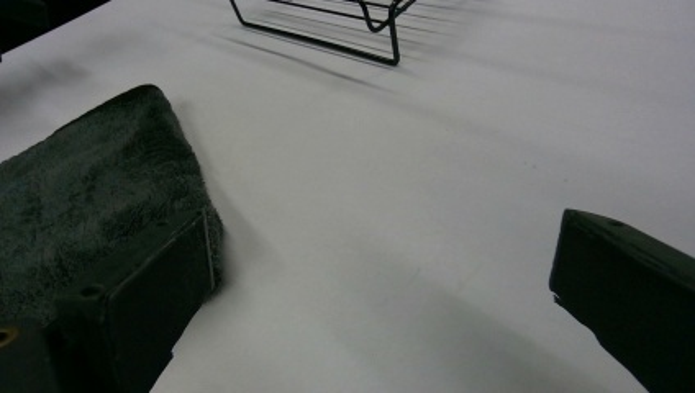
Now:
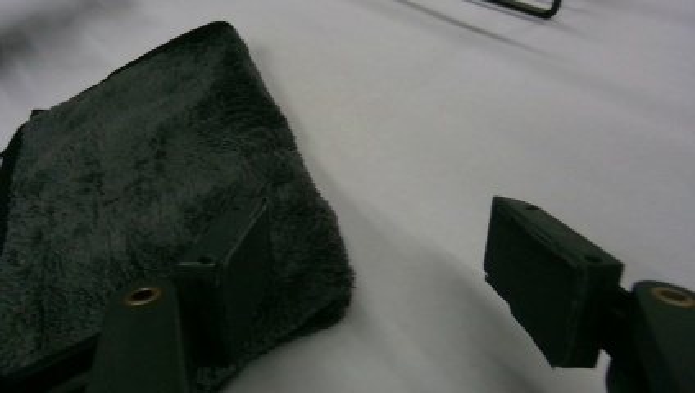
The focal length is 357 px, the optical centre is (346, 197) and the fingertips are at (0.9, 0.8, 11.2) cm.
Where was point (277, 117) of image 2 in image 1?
[186, 152]
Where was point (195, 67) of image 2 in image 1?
[125, 121]
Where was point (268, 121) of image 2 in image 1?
[177, 156]
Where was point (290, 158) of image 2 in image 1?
[190, 180]
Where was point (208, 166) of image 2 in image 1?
[127, 192]
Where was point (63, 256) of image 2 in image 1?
[3, 270]
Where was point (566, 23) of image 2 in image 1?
[406, 68]
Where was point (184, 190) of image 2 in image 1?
[106, 211]
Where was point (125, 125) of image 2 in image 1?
[64, 169]
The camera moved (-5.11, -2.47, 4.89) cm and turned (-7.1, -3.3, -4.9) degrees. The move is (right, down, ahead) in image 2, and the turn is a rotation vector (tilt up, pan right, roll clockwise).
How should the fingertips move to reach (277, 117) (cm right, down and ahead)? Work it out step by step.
In image 1: (186, 152)
Lens distortion: small
Corrected for the turn = (186, 152) rotated by (7.1, 3.3, 4.9) degrees = (213, 95)
Parallax in x = 213 − 277 = -64 px
Pixels from centre = 213 − 346 = -133 px
Depth = (focal length × move right − pixels from centre × move ahead) / parallax = (357 × (-5.11) − (-133) × 4.89) / (-64) = (-1824.27 − (-650.37)) / (-64) = -1173.9 / (-64) = 18.3 cm
Right of the camera = (x − centre x) × depth / focal length = (277 − 346) × 18.3 / 357 = -3.5 cm
Down from the camera = (y − centre y) × depth / focal length = (117 − 197) × 18.3 / 357 = -4.1 cm
From the fingertips = (right, down, depth) − fingertips = (-3.5, -4.1, 18.3) − (0.9, 0.8, 11.2) = (-4.4, -4.9, 7.1) cm
Would closing now pinch that exact spot? no
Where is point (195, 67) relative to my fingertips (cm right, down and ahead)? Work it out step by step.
In image 1: (125, 121)
Lens distortion: small
Corrected for the turn = (125, 121) rotated by (7.1, 3.3, 4.9) degrees = (154, 59)
Parallax in x = 154 − 195 = -41 px
Pixels from centre = 154 − 346 = -192 px
Depth = (focal length × move right − pixels from centre × move ahead) / parallax = (357 × (-5.11) − (-192) × 4.89) / (-41) = (-1824.27 − (-938.88)) / (-41) = -885.39 / (-41) = 21.6 cm
Right of the camera = (x − centre x) × depth / focal length = (195 − 346) × 21.6 / 357 = -9.1 cm
Down from the camera = (y − centre y) × depth / focal length = (67 − 197) × 21.6 / 357 = -7.9 cm
From the fingertips = (right, down, depth) − fingertips = (-9.1, -7.9, 21.6) − (0.9, 0.8, 11.2) = (-10.0, -8.7, 10.4) cm
Would closing now pinch that exact spot? no
